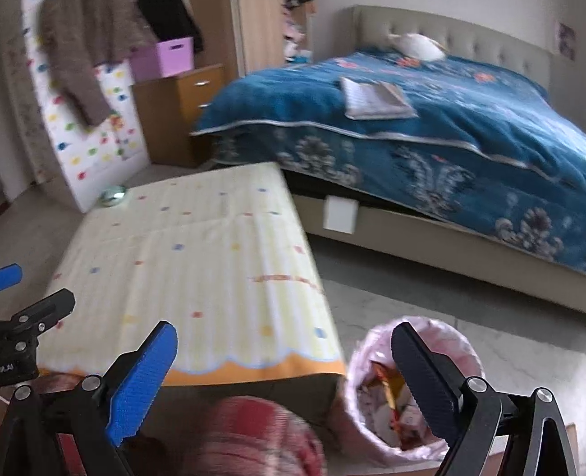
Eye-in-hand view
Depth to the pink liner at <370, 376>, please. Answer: ~19.7 inches
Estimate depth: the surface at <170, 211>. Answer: ~19.5 inches
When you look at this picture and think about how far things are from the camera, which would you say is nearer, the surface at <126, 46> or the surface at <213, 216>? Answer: The surface at <213, 216>
